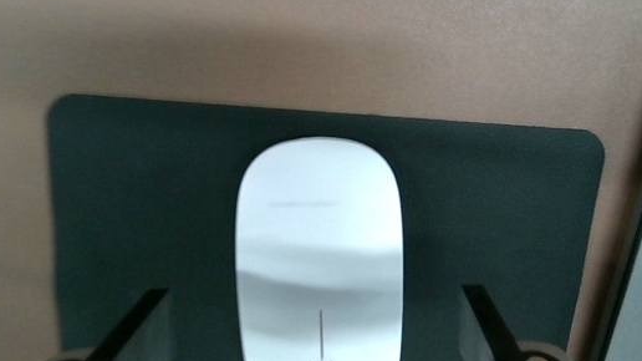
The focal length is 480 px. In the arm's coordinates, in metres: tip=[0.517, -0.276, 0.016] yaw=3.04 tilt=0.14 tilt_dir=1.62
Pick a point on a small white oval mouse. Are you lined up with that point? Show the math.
Small white oval mouse: pixel (319, 242)
Spot straight below the gripper: (320, 285)
Offset right in the image ~ -0.001 m
Offset up in the image ~ 0.016 m
Image right, in the arm's axes = (cos(yaw), sin(yaw)) = (cos(3.04), sin(3.04)) = (-0.995, 0.101)
Image up, in the arm's axes = (-sin(yaw), cos(yaw)) = (-0.101, -0.995)
Move = offset right * image right + offset up * image up = -0.001 * (-0.995, 0.101) + 0.016 * (-0.101, -0.995) = (-0.001, -0.016) m
Goal = tip + move = (0.517, -0.276) + (-0.001, -0.016) = (0.516, -0.292) m
Length of the move = sqrt((-0.001)**2 + (-0.016)**2) = 0.016 m
Lined up (within 0.02 m)? 0.016 < 0.02, so yes
